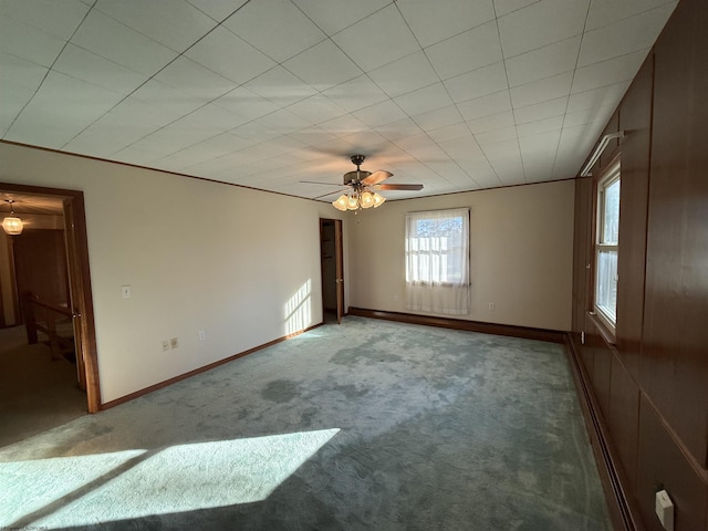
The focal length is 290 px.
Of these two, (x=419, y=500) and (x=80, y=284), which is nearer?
(x=419, y=500)

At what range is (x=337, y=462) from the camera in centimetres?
201

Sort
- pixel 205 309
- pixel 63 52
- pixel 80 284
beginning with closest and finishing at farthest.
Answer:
pixel 63 52 < pixel 80 284 < pixel 205 309

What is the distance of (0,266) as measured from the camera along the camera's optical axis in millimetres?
5945

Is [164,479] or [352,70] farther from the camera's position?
[164,479]

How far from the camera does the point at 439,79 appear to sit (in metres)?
1.61

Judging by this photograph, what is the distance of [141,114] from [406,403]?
307cm

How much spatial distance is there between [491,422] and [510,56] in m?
2.54

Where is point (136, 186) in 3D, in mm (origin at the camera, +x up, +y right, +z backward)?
(808, -2221, -3012)

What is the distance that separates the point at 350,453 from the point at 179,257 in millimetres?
2759

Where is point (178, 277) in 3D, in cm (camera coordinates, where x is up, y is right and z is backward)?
(-13, -201, -338)

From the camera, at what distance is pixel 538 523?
1.54 metres

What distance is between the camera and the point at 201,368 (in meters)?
3.58

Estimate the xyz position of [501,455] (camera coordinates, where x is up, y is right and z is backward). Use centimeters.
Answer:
(-132, 102, -204)

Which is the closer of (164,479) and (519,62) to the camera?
(519,62)

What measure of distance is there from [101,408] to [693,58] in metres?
4.44

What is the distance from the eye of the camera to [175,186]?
333 cm

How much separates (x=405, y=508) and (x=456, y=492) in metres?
0.33

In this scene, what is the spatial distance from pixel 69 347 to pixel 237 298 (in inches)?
100

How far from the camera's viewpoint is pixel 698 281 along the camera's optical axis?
3.09 ft

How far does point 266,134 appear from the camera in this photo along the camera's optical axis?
7.50ft

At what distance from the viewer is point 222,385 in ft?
10.5

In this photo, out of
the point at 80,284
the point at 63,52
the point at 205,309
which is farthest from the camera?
the point at 205,309
